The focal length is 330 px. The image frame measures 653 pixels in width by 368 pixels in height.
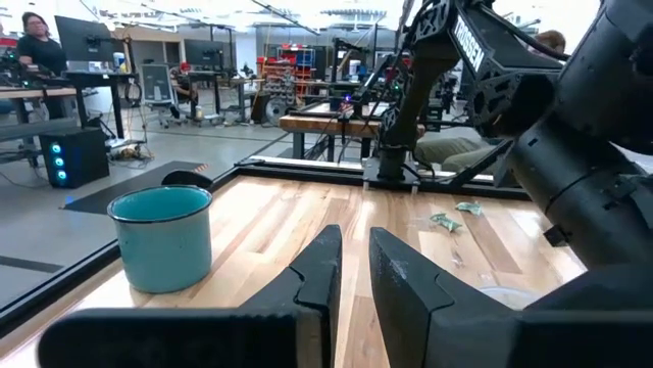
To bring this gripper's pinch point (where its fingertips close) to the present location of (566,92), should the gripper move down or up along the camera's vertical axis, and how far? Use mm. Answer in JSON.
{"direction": "up", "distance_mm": 73}

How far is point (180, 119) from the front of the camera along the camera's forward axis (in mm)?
4797

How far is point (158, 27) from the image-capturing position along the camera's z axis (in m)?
4.57

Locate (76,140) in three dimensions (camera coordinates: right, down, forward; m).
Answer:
(-2.115, -0.381, 2.732)

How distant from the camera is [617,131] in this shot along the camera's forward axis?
0.581ft

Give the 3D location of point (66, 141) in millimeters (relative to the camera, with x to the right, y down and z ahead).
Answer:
(-2138, -364, 2664)

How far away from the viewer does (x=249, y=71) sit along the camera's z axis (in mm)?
4838

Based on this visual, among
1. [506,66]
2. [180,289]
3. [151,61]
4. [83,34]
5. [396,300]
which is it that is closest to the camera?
[396,300]

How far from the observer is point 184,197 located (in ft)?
1.36

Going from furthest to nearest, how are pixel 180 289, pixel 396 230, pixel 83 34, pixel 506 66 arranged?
1. pixel 83 34
2. pixel 396 230
3. pixel 180 289
4. pixel 506 66

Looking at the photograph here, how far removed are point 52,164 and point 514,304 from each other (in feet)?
11.25

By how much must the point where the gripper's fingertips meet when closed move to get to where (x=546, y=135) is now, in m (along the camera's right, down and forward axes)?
(0.127, -0.051, 0.096)

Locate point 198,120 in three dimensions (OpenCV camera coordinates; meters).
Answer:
(-1.913, -0.967, 4.826)

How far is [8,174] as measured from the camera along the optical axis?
2964mm

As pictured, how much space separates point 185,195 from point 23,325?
0.633ft

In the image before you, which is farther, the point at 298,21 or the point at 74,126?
the point at 298,21

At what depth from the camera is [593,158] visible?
0.19 metres

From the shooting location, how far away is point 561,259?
43.8cm

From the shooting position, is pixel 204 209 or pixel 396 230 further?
pixel 396 230

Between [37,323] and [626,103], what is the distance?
49.2 centimetres

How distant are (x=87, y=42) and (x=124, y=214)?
3.60 metres

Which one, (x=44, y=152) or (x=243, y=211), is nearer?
(x=243, y=211)

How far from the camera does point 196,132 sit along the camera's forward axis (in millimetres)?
4584

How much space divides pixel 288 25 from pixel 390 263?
5.16 m

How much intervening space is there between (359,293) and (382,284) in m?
0.30

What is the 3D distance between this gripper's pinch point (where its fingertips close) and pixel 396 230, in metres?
0.40

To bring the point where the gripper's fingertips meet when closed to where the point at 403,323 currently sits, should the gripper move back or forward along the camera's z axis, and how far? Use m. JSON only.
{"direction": "back", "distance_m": 0.039}
